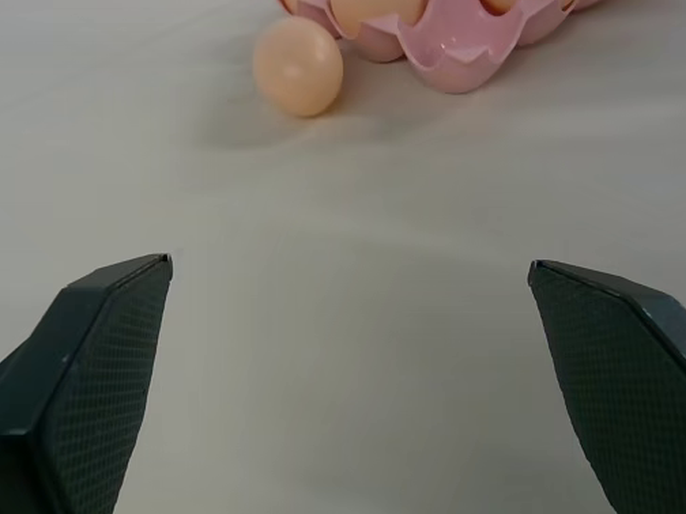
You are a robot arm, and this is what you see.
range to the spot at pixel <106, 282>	77 millimetres.
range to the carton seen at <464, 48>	228 millimetres.
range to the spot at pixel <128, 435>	79 millimetres.
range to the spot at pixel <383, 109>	242 millimetres.
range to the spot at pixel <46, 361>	62 millimetres.
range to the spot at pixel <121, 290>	76 millimetres.
